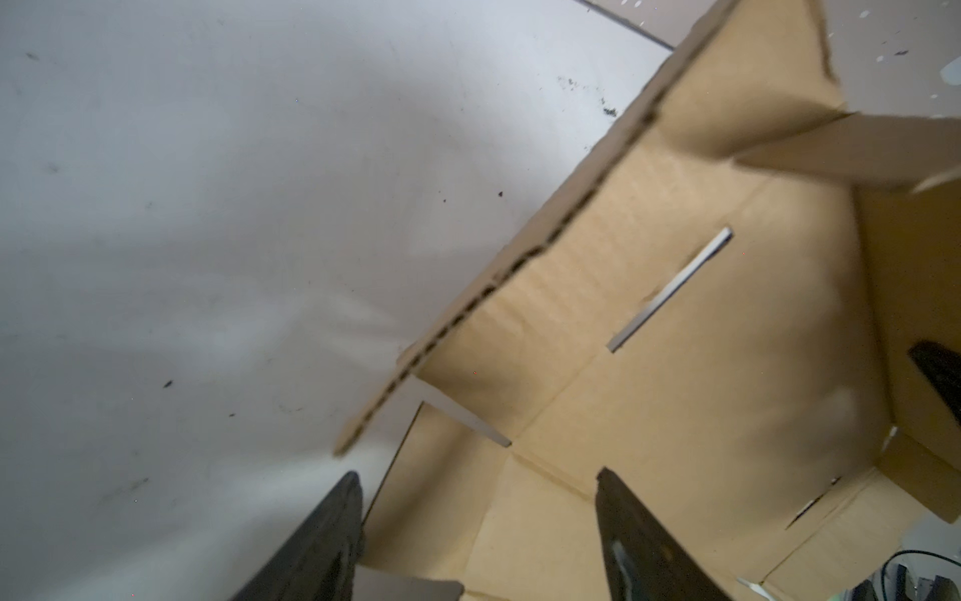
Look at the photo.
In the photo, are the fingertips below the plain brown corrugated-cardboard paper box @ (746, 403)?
Yes.
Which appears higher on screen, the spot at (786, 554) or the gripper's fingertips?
In the picture, the gripper's fingertips appear higher than the spot at (786, 554).
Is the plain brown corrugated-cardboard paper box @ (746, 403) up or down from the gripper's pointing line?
Move the gripper down.
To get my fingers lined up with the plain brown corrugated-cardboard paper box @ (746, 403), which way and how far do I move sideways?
Should be 132 mm right.
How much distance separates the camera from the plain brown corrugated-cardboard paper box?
Roughly 164 mm from the viewpoint.
